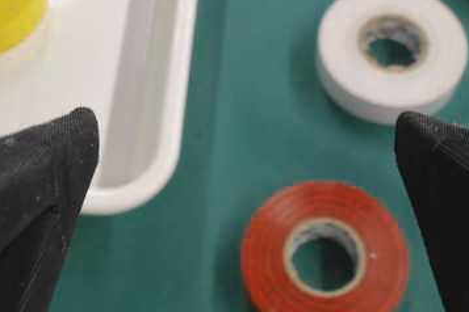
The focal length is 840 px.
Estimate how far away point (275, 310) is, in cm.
35.5
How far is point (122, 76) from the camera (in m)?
0.434
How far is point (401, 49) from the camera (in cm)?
44.5
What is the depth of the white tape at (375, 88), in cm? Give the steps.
Real size ≈ 7.6 cm
Edges: (317, 54), (467, 54)
Size in pixels = 467 - 317 = 150 px
Distance from the camera = focal length · real size / size in pixels = 840 · 7.6 / 150 = 42.6 cm
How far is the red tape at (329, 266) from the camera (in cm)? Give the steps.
Real size ≈ 7.3 cm
Edges: (242, 266), (409, 266)
Size in pixels = 409 - 242 = 167 px
Distance from the camera = focal length · real size / size in pixels = 840 · 7.3 / 167 = 36.7 cm
